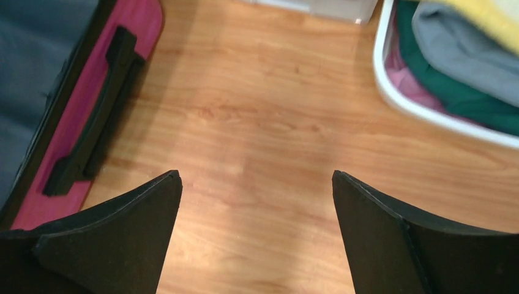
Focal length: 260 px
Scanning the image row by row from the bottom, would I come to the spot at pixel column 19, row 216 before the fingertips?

Yes.

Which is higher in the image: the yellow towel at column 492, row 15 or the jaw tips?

The yellow towel at column 492, row 15.

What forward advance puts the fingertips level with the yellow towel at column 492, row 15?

15.9cm.

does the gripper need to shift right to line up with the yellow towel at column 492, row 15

Yes.

